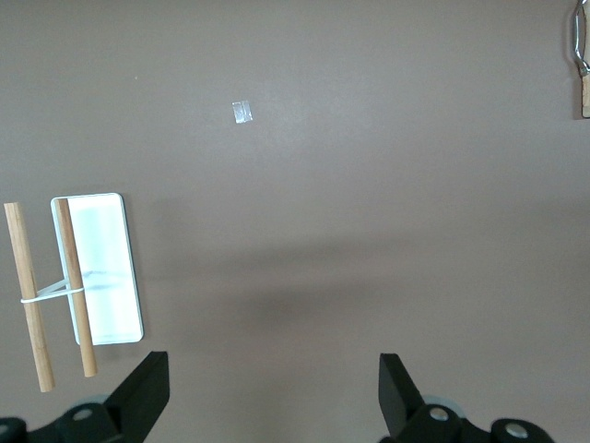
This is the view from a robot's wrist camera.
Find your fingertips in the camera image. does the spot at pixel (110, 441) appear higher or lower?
lower
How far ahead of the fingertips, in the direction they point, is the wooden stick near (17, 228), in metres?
0.253 m
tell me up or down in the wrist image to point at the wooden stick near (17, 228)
up
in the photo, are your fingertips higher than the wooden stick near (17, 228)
no
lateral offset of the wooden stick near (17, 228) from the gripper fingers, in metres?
0.319 m left
